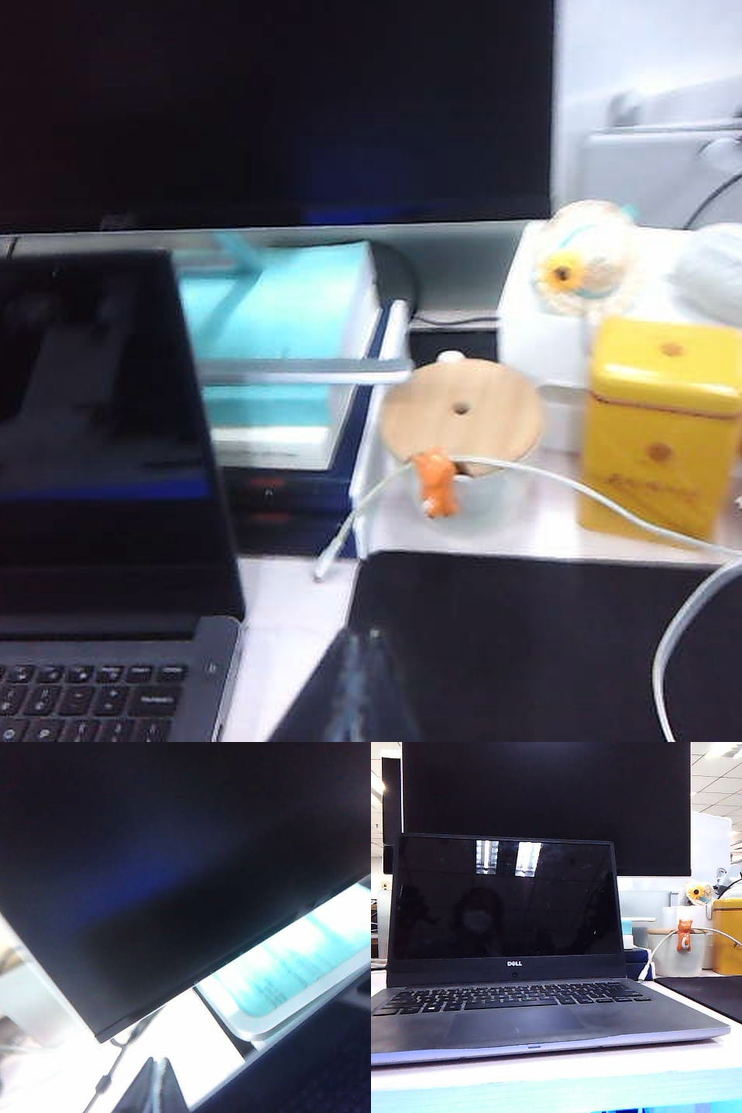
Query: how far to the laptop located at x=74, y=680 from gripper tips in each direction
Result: 19 centimeters to the left, 26 centimeters down, 17 centimeters forward
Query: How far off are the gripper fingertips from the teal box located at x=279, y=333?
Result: 40 centimeters
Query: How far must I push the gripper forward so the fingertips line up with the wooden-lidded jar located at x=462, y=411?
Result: 30 centimeters
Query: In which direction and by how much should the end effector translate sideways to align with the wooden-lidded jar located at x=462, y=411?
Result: 2 centimeters to the right
